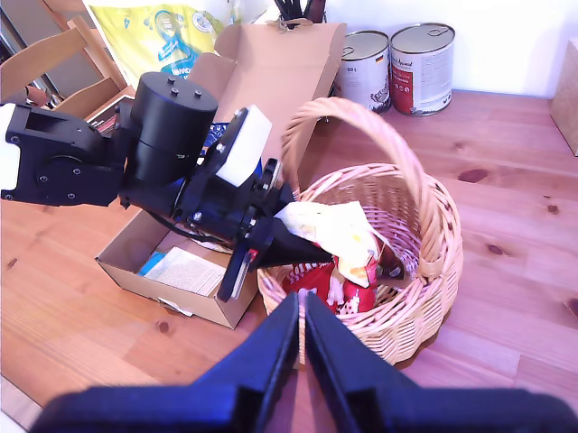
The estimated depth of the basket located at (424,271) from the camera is 34 centimetres.
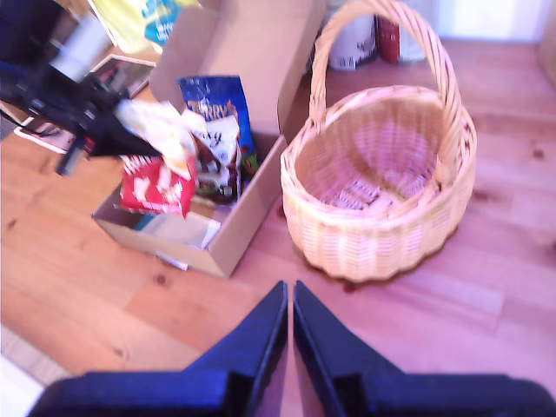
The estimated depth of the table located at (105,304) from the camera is 52 centimetres.
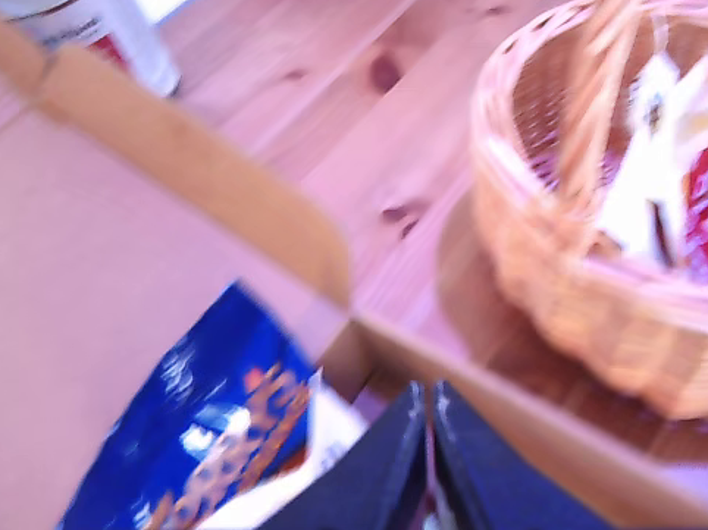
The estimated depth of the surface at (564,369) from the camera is 36 centimetres.
